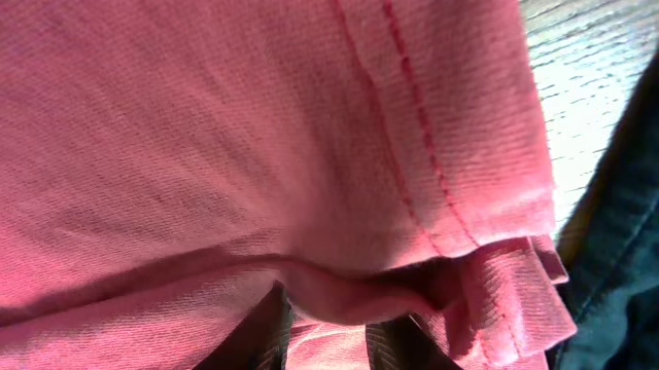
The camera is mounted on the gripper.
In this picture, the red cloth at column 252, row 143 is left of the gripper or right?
left
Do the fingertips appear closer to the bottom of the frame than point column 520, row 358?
no
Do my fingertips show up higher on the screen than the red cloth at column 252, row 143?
no
